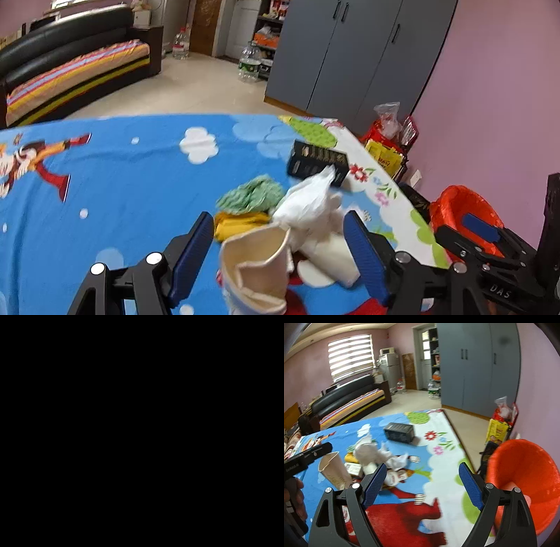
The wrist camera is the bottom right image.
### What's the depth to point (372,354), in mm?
It's roughly 2334 mm from the lens.

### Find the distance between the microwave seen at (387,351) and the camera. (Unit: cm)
Around 237.0 cm.

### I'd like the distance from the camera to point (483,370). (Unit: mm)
Its depth is about 1048 mm.

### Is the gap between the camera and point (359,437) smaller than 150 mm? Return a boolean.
False

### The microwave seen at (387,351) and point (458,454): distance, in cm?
Close to 366.2 cm.

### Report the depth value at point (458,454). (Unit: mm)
Approximately 246 mm.

